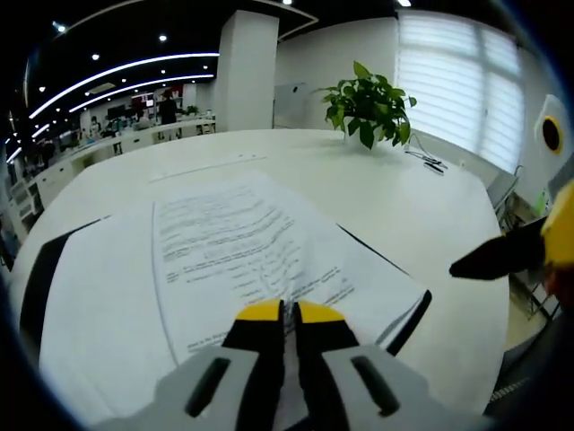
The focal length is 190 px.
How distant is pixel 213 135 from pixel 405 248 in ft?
3.02

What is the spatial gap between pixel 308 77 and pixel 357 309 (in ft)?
11.29

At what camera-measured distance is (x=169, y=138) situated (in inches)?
141.16

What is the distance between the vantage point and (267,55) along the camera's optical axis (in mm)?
2051

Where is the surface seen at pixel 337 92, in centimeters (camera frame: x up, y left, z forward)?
(53.2, -21.0, 67.0)

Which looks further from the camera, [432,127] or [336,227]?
[432,127]

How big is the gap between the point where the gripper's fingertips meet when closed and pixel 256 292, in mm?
28

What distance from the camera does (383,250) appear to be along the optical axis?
184 mm

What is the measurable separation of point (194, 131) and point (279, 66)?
2.63 m

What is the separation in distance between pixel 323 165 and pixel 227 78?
258.2 cm

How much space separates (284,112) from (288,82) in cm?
66.3

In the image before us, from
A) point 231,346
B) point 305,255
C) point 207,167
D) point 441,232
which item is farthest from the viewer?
point 207,167

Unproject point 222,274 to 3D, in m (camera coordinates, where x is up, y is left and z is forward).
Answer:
(-0.046, 0.051, 0.135)

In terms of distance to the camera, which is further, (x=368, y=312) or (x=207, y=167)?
(x=207, y=167)

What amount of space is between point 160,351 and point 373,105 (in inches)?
29.72

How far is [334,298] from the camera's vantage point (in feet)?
0.40

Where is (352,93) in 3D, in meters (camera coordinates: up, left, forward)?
(0.475, -0.246, 0.598)

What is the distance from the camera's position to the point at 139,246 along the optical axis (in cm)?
14.7

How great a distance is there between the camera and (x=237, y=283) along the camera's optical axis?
0.13m

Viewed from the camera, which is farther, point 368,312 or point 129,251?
point 129,251

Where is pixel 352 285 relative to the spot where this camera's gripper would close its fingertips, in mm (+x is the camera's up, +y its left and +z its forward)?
(5, -45, 16)

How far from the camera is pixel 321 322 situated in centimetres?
7.7

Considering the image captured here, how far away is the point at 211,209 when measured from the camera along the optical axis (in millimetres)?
213

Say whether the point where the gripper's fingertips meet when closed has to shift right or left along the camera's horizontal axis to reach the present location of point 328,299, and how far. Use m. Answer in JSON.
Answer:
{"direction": "right", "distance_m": 0.024}

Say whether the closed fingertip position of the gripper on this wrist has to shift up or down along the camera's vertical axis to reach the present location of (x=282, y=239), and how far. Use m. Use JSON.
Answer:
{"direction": "up", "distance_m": 0.036}

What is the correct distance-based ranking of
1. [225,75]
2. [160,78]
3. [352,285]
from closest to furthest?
[352,285]
[225,75]
[160,78]

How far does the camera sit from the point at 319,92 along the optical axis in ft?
8.04
